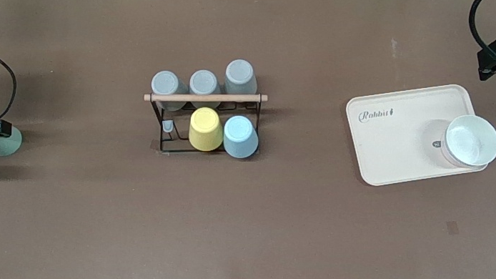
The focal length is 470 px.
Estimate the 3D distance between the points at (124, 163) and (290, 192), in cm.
39.4
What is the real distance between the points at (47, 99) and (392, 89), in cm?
85.4
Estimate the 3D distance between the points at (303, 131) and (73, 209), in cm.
56.4
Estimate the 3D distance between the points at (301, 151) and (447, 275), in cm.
41.3
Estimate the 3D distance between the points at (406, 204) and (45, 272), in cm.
81.9
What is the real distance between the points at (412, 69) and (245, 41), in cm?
42.5
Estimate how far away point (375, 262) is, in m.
1.022
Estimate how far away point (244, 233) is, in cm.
104.5
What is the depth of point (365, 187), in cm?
107.5
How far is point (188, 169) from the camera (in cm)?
109.3
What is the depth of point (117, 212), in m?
1.061
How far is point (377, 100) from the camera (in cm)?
114.2
